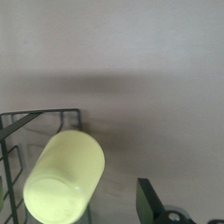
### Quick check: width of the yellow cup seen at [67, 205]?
0.061 metres

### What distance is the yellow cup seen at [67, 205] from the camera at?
0.197 metres

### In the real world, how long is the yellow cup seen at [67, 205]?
0.104 metres

